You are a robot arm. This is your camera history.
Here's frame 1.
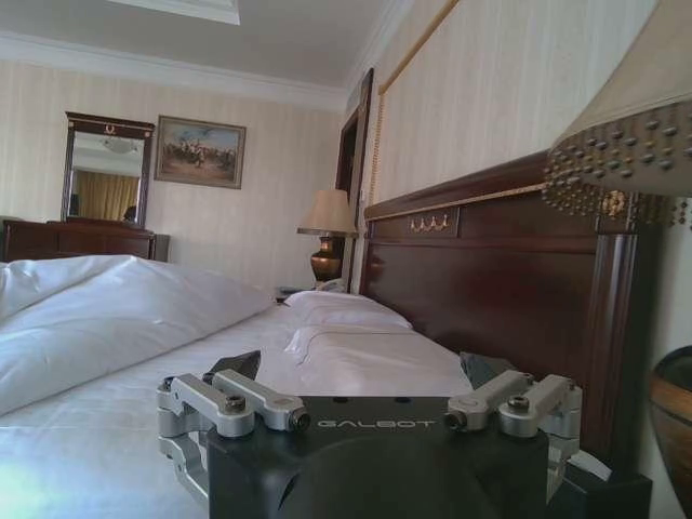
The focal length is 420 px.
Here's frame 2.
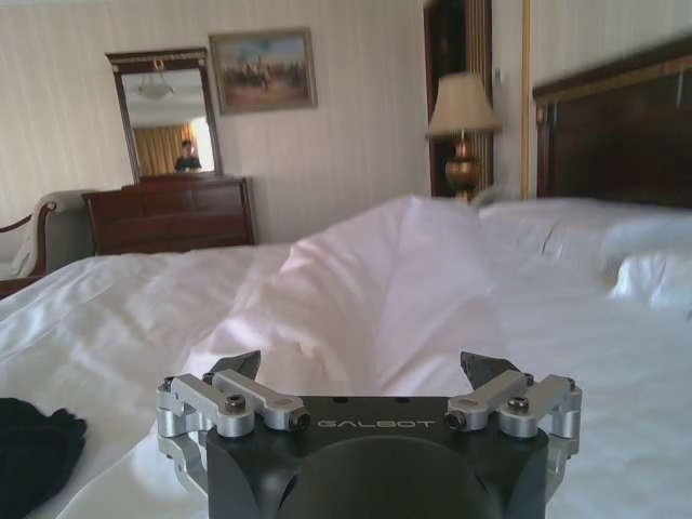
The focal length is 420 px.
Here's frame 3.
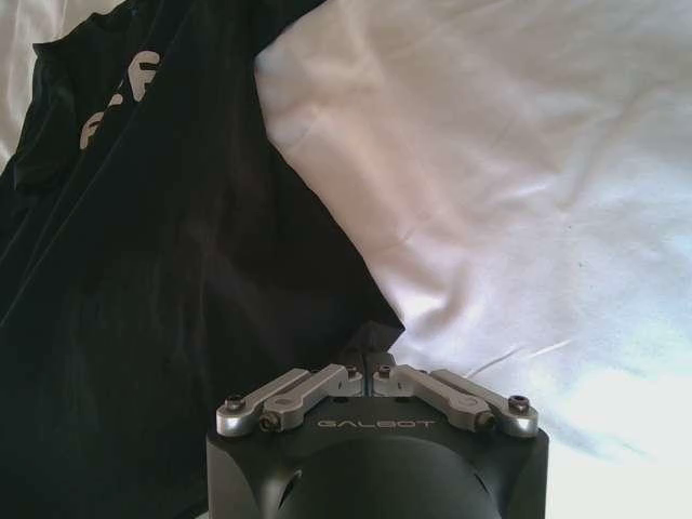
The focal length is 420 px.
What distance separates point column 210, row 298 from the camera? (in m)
0.30 m
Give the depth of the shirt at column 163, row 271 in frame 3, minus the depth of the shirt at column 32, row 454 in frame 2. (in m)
-0.15 m
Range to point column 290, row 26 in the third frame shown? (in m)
0.38 m
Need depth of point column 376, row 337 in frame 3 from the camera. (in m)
0.24 m
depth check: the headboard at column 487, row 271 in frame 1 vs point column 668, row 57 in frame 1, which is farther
the headboard at column 487, row 271 in frame 1
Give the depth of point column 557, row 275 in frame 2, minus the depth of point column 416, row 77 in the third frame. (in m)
0.85 m
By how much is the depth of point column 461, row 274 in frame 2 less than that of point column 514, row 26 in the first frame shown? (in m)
0.56 m
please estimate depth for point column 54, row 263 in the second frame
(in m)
2.94 m
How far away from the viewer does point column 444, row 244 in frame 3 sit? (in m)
0.25 m
